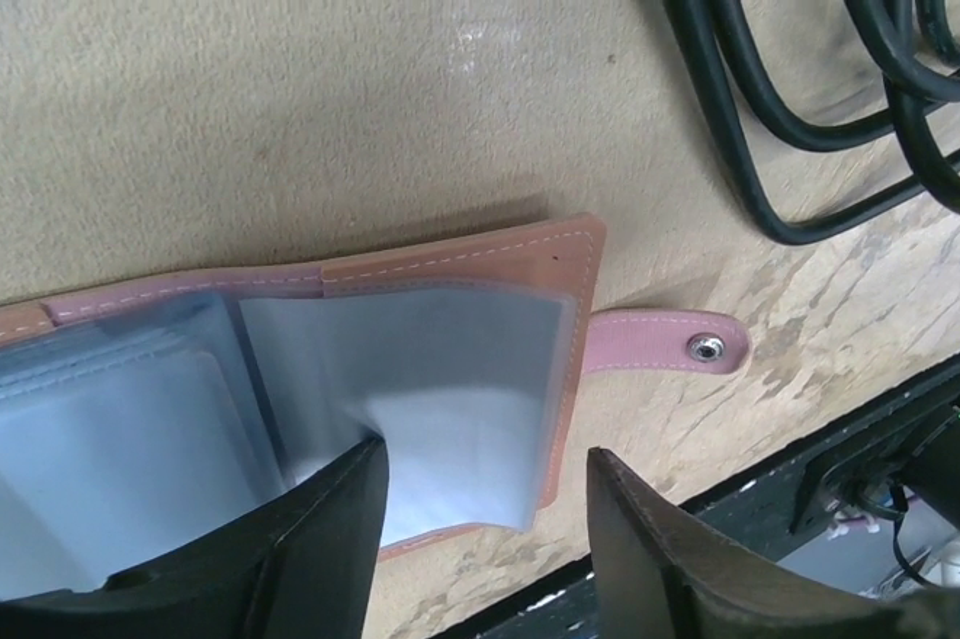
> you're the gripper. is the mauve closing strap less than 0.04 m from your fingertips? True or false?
False.
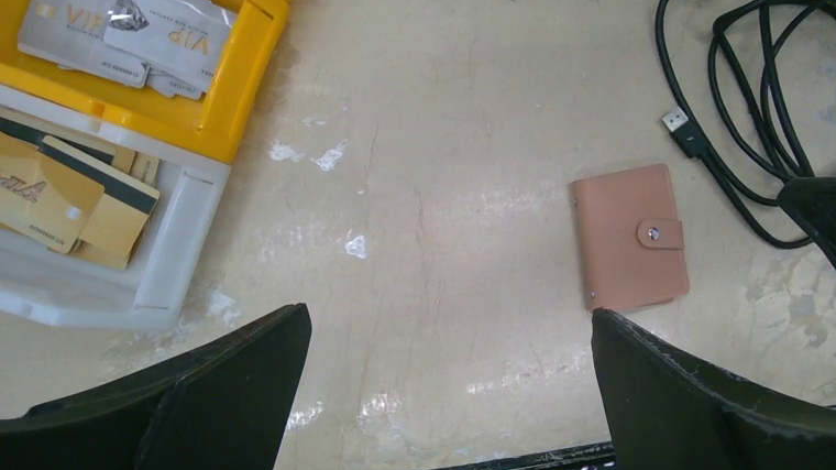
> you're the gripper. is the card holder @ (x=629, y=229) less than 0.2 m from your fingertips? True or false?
False.
